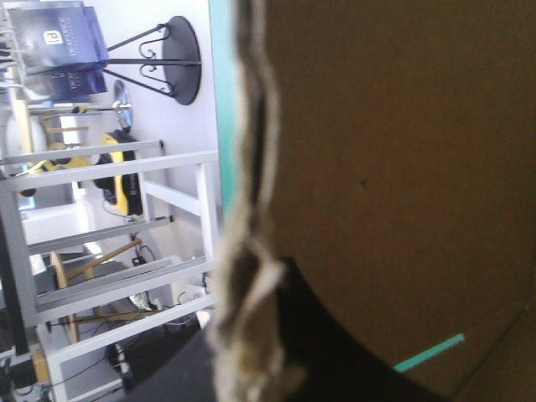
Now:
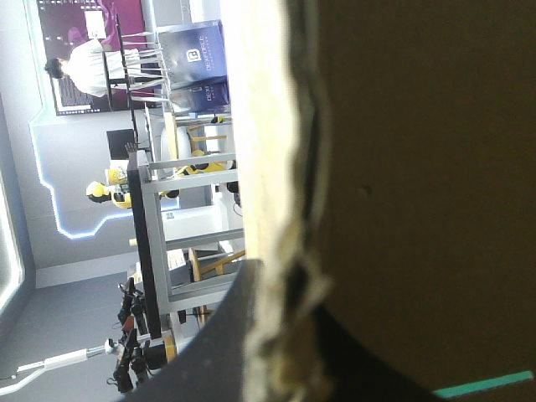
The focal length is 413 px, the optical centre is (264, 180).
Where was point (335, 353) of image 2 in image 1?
on the gripper
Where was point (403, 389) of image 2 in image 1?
on the gripper
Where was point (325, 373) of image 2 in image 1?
on the gripper
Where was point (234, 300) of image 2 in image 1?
on the gripper
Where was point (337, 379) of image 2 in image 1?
on the gripper
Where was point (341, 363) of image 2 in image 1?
on the gripper
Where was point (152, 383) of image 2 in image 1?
on the gripper
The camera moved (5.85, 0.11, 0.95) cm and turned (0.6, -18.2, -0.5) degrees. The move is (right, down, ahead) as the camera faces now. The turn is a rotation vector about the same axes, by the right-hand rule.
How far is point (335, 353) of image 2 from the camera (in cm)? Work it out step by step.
Same point in image 1: it moves with the camera, so can't triangulate
Depth by eye ≈ 7.1 cm
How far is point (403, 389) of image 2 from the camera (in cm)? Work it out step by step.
Same point in image 1: it moves with the camera, so can't triangulate
Depth by eye ≈ 5.9 cm
